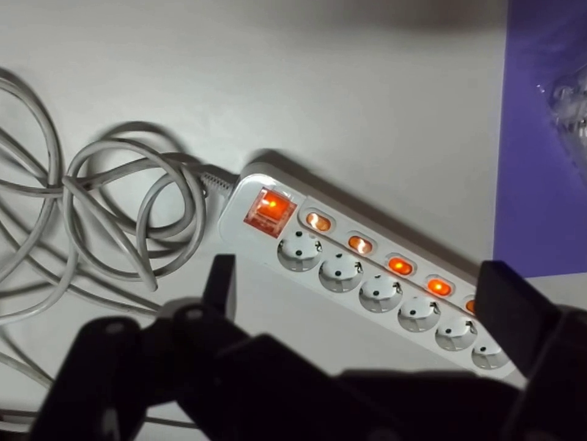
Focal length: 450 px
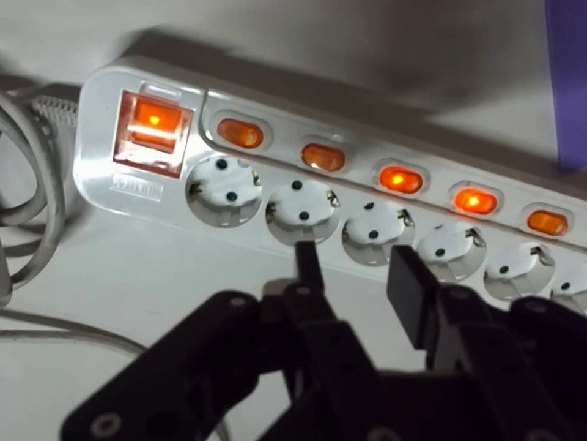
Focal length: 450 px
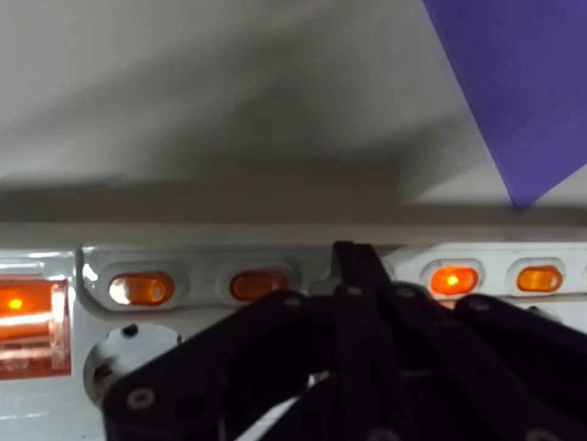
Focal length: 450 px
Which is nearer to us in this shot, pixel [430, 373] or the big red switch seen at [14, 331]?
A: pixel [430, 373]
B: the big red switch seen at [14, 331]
A: pixel [430, 373]
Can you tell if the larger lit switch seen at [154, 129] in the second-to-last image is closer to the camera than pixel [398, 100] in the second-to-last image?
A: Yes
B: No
A: Yes
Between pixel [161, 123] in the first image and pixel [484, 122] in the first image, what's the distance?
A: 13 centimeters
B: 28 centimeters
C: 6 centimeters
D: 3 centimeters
B: 28 centimeters
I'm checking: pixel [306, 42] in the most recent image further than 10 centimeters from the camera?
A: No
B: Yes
B: Yes
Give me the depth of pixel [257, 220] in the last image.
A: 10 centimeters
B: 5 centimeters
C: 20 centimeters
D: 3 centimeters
C: 20 centimeters
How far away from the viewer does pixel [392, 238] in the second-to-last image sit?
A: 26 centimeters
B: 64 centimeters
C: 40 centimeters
A: 26 centimeters
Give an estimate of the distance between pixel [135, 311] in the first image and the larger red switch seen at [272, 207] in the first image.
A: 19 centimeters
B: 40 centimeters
A: 19 centimeters
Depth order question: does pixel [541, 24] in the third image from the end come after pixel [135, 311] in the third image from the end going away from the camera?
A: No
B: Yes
A: No
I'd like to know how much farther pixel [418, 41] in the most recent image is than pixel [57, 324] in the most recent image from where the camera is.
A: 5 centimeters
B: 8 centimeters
A: 5 centimeters
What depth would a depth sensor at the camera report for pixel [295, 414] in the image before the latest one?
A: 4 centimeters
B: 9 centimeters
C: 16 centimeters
B: 9 centimeters
